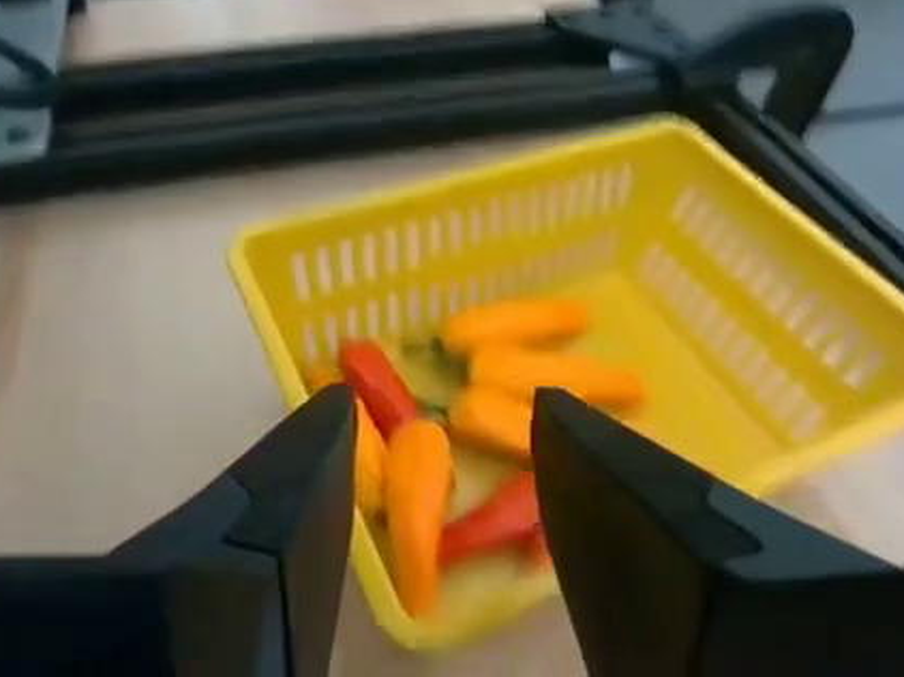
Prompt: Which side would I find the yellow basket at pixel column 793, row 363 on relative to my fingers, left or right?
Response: Right

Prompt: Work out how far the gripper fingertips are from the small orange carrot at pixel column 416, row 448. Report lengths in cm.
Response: About 7.1 cm

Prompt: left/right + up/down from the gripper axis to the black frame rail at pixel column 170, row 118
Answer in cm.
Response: 10.1 cm left, then 2.3 cm up

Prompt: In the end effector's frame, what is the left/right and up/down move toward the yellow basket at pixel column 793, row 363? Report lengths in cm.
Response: 10.8 cm right, then 3.3 cm down

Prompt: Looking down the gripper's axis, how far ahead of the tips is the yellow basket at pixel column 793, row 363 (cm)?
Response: About 8.5 cm

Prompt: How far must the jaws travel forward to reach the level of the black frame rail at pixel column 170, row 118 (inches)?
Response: About 7.9 in

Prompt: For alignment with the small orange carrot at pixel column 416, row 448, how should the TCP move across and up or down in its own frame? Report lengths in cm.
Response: 0.3 cm left, then 4.3 cm down

